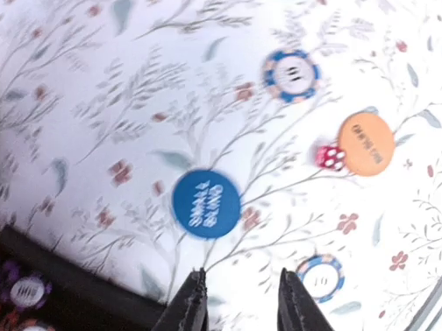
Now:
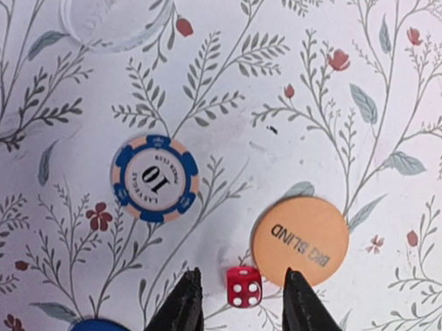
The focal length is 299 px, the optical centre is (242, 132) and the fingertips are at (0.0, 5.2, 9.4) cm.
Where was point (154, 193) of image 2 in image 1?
[291, 82]
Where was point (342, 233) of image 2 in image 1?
[390, 146]
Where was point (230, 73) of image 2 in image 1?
[343, 33]
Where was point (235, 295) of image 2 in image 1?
[327, 158]
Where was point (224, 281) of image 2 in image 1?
[317, 155]
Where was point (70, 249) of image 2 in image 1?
[210, 110]
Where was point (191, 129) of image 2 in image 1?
[317, 55]
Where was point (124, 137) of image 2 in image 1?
[276, 47]
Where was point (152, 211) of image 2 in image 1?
[287, 93]
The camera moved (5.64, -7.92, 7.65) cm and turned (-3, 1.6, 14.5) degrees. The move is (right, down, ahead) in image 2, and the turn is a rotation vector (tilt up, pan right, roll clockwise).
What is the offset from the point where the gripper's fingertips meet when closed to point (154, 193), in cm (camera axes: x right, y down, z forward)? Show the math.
Same point in image 1: (291, 82)
Lens distortion: small
Corrected for the turn = (291, 82) rotated by (3, -1.6, -14.5) degrees = (267, 56)
Parallax in y = 56 − 193 = -137 px
Pixels from centre = 56 − 132 = -76 px
Depth = (focal length × move down − pixels from centre × move ahead) ÷ parallax = (299 × (-7.92) − (-76) × 7.65) ÷ (-137) = (-2368.08 − (-581.4)) ÷ (-137) = -1786.68 ÷ (-137) = 13.0 cm
Right of the camera ≈ -4.0 cm
Down from the camera ≈ 2.8 cm
From the fingertips = (right, down, depth) − fingertips = (-4.0, 2.8, 13.0) − (0.0, 5.2, 9.4) = (-4.0, -2.4, 3.6) cm
Between the fingers? no
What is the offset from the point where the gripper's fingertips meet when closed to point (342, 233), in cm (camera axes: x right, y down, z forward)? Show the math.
Same point in image 1: (390, 146)
Lens distortion: too large to triangulate
Depth ≈ 13.7 cm
Right of the camera ≈ 5.0 cm
Down from the camera ≈ 5.0 cm
From the fingertips = (right, down, depth) − fingertips = (5.0, 5.0, 13.7) − (0.0, 5.2, 9.4) = (5.0, -0.2, 4.3) cm
Between the fingers? no
